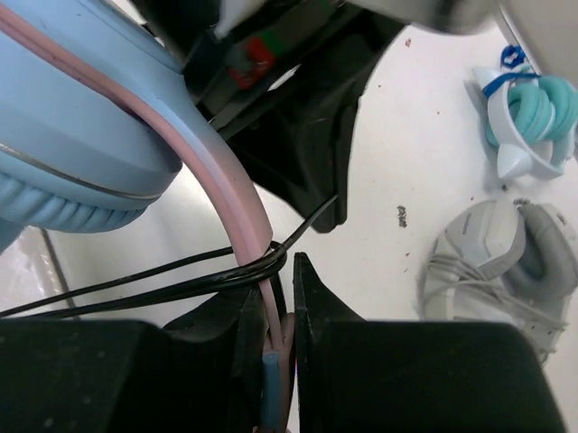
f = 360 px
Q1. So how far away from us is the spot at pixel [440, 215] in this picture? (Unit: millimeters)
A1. 470 millimeters

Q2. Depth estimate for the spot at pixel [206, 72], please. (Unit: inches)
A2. 4.2 inches

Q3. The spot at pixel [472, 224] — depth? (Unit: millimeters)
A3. 402 millimeters

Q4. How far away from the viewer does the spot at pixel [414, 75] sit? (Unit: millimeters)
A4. 511 millimeters

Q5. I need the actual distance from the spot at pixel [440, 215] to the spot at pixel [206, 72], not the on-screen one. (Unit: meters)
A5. 0.426 meters

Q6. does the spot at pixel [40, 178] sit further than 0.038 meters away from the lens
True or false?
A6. true

